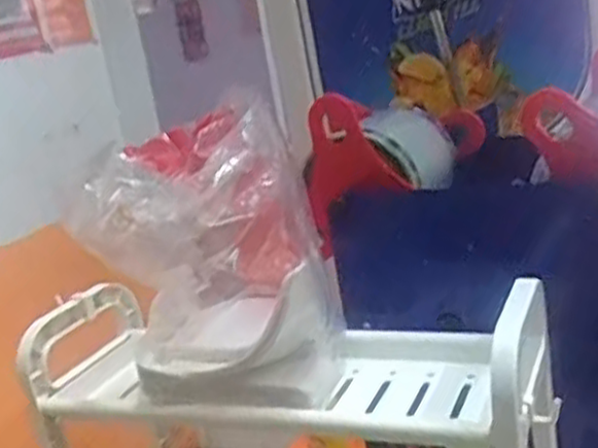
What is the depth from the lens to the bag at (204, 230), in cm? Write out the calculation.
Edge pixels: (171, 130), (303, 409)
Real size across the line of sight ≈ 22.8 cm
Size in the image = sqrt((303 - 171)^2 + (409 - 130)^2) = 309 px
Focal length ≈ 770 px
Depth = focal length * real size / size in the image = 770 * 22.8 / 309 = 56.8 cm
